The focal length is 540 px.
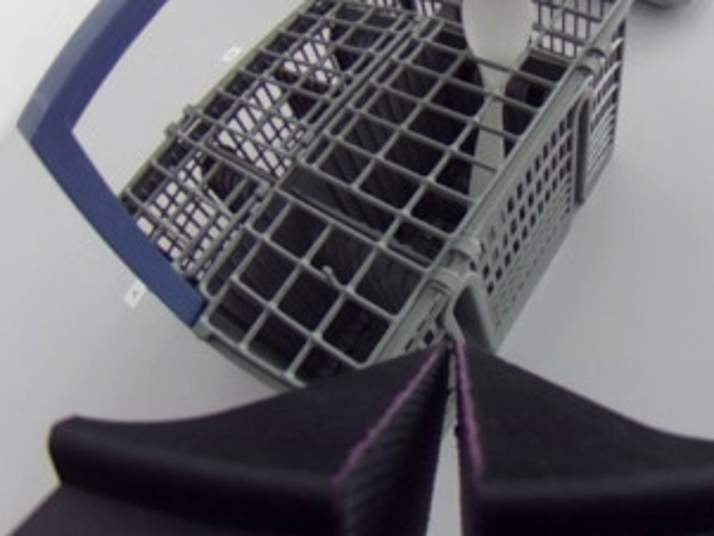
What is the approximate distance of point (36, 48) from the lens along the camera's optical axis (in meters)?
0.679

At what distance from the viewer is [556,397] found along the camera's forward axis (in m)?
0.072

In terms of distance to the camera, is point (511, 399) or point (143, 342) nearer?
point (511, 399)

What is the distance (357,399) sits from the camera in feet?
0.251

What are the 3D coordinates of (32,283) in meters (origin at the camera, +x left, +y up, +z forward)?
(0.346, -0.025, 0.493)

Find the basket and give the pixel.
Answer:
(352, 183)

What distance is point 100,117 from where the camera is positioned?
21.47 inches

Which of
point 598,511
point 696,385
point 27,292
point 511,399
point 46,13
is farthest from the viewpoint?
point 46,13

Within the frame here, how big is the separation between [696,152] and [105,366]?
1.617ft

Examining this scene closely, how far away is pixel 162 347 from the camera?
0.409 metres

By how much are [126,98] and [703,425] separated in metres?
0.605

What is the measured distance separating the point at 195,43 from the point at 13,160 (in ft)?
1.008

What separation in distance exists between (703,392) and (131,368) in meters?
0.411

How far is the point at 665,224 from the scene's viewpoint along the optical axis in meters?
0.305

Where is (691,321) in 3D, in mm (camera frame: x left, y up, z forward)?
(-197, -37, 276)

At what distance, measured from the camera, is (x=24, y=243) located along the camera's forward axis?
1.713ft

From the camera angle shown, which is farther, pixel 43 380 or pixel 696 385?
pixel 43 380

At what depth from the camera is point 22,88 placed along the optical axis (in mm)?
689
